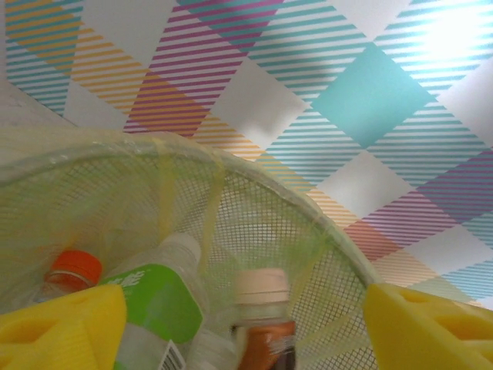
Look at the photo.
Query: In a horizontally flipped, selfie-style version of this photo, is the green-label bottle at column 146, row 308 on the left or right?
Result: right
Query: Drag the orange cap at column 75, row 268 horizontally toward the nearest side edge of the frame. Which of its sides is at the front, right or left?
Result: left
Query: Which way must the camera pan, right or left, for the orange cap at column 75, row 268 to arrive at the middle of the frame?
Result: left
